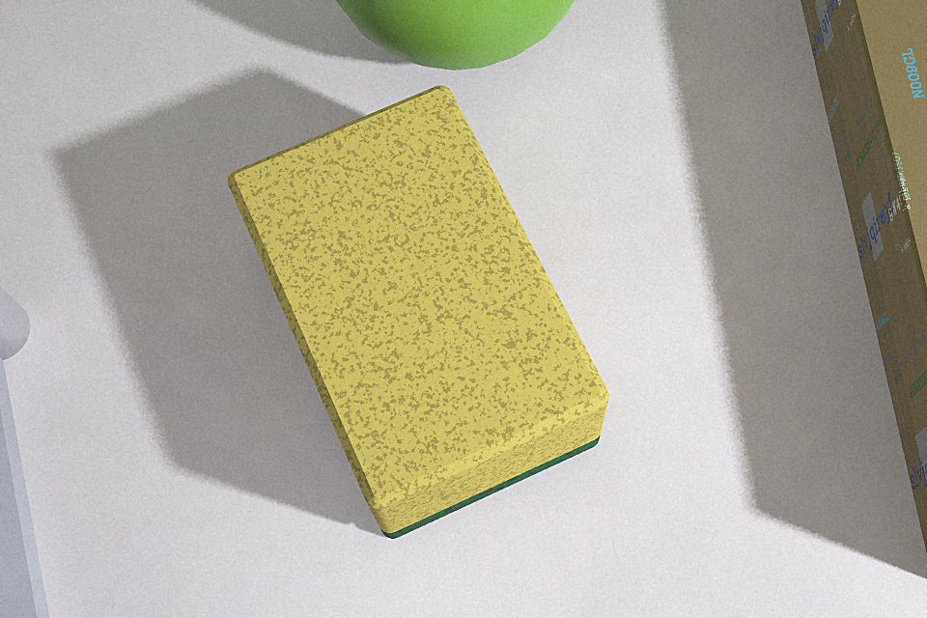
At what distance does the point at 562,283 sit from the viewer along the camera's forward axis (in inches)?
12.30

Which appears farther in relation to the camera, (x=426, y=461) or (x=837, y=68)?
(x=837, y=68)

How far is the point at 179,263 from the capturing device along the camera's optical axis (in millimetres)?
318

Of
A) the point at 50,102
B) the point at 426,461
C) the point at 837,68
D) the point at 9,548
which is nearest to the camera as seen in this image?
the point at 426,461

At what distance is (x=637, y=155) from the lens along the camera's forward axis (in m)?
0.324

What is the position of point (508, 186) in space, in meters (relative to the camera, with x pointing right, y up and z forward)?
(0.011, 0.031, 0.322)

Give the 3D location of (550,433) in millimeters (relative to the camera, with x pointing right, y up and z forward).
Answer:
(18, -26, 266)

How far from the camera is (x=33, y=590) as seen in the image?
0.283 metres

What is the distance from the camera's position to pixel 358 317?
27.2cm

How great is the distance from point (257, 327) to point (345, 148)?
0.176 ft

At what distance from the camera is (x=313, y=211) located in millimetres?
281

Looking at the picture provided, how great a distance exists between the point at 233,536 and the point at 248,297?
59 mm

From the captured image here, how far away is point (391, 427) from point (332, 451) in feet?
0.135

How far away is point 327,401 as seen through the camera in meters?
0.267

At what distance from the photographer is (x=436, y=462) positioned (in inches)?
10.24

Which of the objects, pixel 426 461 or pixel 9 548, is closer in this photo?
pixel 426 461

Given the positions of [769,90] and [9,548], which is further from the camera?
[769,90]

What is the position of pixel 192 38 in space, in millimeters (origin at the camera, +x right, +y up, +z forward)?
(-73, 73, 342)

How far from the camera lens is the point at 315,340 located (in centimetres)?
27.1

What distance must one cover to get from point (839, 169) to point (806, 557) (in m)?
0.098

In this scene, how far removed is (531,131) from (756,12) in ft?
0.228

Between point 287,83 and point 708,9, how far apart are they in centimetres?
11.4

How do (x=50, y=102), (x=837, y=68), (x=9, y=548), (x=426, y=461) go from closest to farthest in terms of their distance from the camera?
(x=426, y=461)
(x=9, y=548)
(x=837, y=68)
(x=50, y=102)
